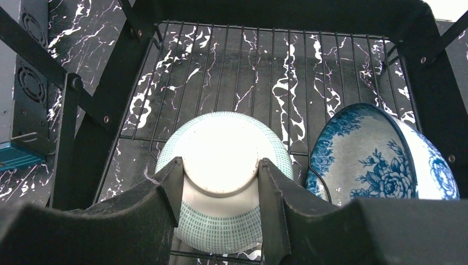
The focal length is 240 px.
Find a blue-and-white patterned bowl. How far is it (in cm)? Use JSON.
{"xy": [376, 159], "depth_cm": 18.1}
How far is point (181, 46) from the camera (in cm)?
29.6
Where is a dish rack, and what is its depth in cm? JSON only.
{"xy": [294, 59], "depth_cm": 28.6}
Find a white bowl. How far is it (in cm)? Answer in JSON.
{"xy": [221, 143], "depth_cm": 14.9}
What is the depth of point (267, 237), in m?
0.102
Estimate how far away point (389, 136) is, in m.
0.159
